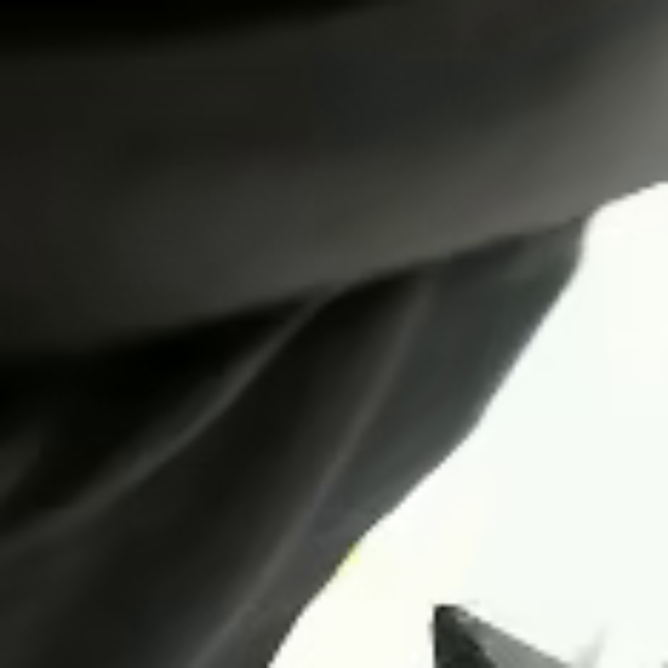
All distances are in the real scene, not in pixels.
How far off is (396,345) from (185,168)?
0.231 ft

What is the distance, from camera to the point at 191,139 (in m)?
0.18

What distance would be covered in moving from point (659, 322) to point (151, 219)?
19.0cm

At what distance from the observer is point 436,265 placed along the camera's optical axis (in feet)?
0.80

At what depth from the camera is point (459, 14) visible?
0.703 ft

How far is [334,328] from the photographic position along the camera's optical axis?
0.22 m

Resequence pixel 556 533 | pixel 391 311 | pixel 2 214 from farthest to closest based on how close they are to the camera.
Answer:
pixel 556 533, pixel 391 311, pixel 2 214

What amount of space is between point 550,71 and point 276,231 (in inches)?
2.60

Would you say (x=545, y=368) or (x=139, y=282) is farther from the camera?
(x=545, y=368)

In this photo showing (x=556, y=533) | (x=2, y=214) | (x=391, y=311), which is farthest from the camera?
(x=556, y=533)

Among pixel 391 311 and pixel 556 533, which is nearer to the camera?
pixel 391 311

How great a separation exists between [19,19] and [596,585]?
276mm

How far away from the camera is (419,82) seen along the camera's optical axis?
0.21 metres

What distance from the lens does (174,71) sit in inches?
6.72

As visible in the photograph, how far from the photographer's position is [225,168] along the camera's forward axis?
18.5cm

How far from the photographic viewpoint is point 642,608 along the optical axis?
425 mm

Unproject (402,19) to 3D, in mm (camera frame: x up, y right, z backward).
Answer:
(45, 10, -204)

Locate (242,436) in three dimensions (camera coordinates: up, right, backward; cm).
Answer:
(-1.6, -1.4, -21.4)

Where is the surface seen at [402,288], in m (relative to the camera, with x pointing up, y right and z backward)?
(0.008, 0.011, -0.235)

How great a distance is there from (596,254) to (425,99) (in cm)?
9.0

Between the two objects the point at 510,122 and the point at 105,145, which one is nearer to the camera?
the point at 105,145

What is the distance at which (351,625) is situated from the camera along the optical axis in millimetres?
273

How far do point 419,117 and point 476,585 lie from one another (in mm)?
136
